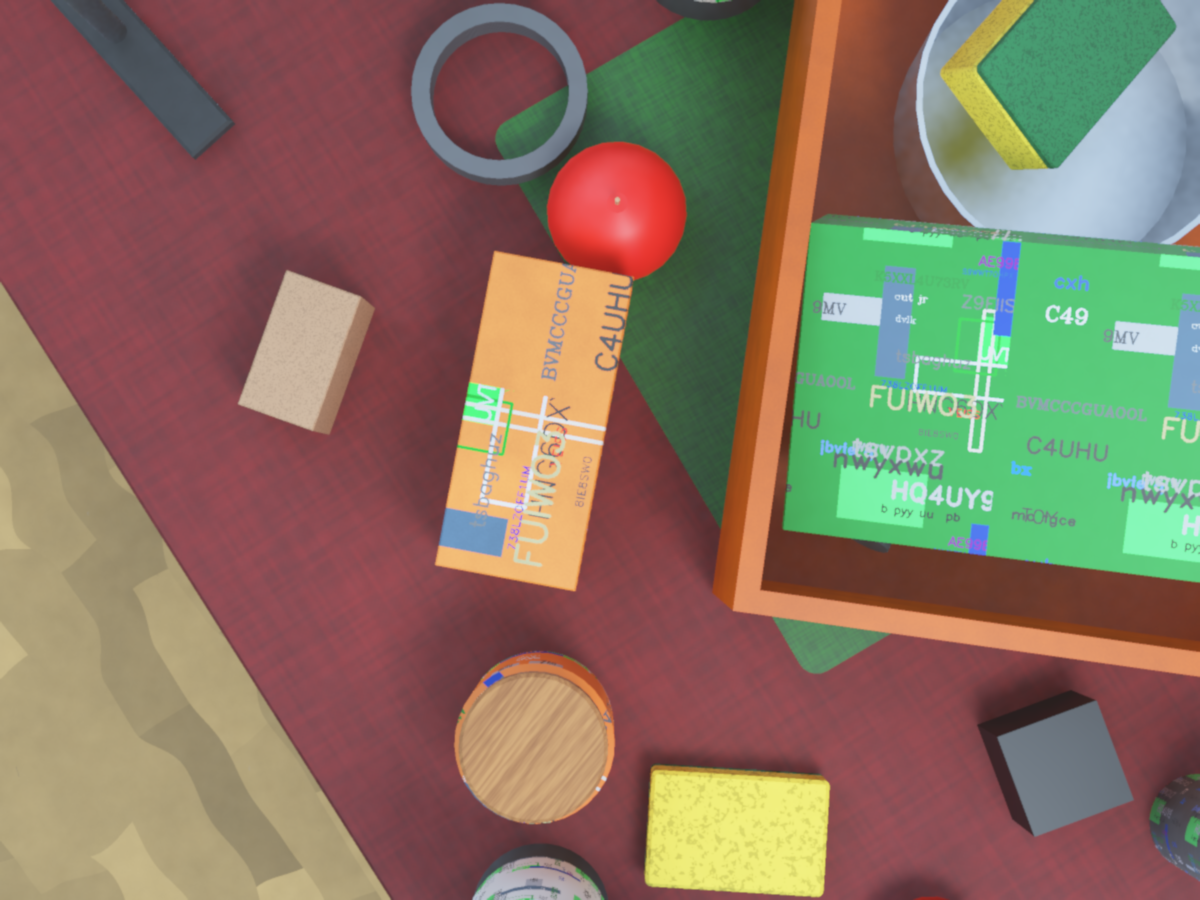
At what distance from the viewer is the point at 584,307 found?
984 mm

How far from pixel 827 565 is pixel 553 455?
0.18 meters

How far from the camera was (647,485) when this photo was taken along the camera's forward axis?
42.28 inches

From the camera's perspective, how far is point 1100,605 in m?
1.07

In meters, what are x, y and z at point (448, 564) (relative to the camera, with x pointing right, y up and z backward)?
(-0.077, -0.058, -0.980)

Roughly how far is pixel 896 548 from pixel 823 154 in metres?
0.22

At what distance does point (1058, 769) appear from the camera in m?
1.01

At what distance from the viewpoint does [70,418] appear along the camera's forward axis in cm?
173.2

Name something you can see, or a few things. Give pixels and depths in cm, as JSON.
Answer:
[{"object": "box", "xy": [307, 353], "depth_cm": 101.3}, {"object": "block", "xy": [1055, 762], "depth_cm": 101.5}]

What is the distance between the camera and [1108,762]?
1.01m

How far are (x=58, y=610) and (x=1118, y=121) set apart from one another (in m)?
1.06

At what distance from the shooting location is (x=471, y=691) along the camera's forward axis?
107.1 cm

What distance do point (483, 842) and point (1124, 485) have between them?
0.40m

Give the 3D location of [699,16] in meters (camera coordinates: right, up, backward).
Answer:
(0.055, 0.240, -1.071)

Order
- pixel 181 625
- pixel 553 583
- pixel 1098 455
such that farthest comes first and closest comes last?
pixel 181 625 → pixel 553 583 → pixel 1098 455

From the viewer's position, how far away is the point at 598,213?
3.308 feet

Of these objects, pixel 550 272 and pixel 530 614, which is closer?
pixel 550 272

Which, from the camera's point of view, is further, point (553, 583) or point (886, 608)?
point (553, 583)
